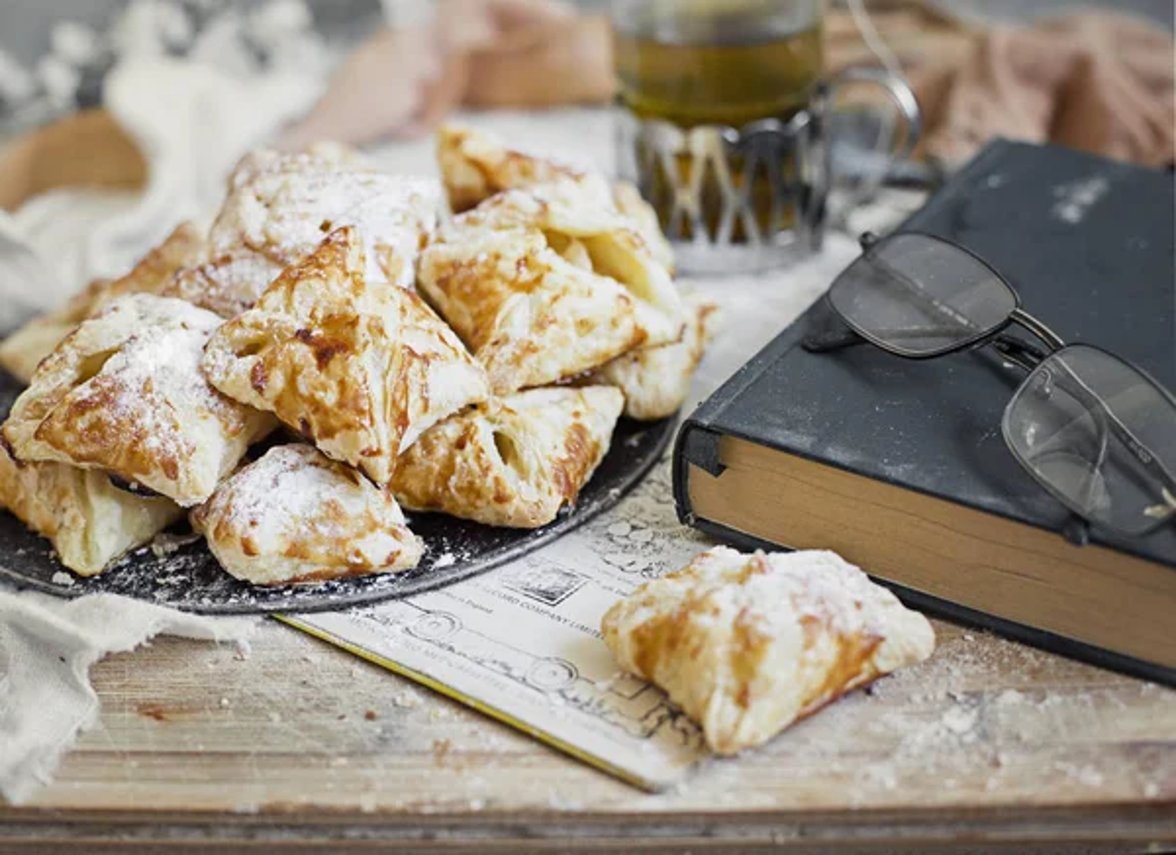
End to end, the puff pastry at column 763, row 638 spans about 80 millimeters.
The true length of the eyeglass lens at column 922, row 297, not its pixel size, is 54 millimeters.
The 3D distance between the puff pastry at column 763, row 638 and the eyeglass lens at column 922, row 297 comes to 143 millimeters.
